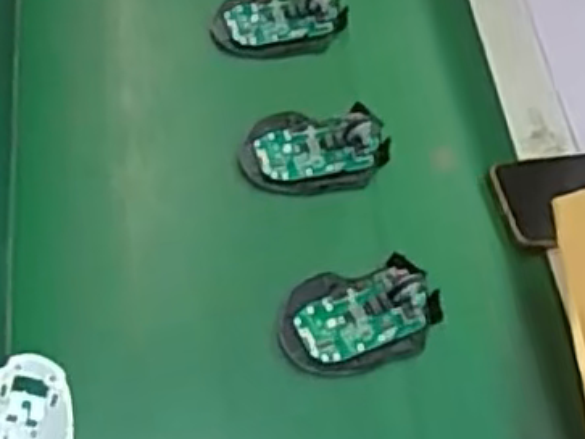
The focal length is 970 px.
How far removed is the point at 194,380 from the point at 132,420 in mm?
56

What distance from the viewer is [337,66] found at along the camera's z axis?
81.5 centimetres

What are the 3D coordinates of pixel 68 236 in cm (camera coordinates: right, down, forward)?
(-16.8, 1.3, 71.4)

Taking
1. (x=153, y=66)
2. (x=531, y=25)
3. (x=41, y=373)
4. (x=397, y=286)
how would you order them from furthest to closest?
(x=531, y=25) → (x=153, y=66) → (x=397, y=286) → (x=41, y=373)

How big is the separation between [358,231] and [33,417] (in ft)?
0.900

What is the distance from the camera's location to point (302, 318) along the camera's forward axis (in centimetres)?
69.0

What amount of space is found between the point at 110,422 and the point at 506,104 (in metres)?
0.407

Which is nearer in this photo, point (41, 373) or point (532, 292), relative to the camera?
point (41, 373)

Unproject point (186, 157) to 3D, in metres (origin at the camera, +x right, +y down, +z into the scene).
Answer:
(-0.083, -0.048, 0.745)

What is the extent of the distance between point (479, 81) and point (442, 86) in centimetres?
3.7

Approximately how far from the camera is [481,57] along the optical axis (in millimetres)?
850

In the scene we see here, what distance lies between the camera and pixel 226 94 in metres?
0.788

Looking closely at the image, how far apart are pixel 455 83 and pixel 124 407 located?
14.75 inches

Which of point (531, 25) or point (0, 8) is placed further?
point (531, 25)

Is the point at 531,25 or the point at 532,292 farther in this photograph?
the point at 531,25

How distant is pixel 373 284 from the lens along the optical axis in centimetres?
70.7

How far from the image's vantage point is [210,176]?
74.1cm

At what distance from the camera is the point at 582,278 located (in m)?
0.599

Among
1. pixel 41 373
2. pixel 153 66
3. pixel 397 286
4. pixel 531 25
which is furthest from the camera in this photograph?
pixel 531 25

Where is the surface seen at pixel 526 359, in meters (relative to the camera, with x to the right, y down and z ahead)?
(0.158, 0.096, 0.722)

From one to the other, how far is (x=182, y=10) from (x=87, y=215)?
215 millimetres

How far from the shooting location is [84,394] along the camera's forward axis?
0.728 meters

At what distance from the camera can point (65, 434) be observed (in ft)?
2.000
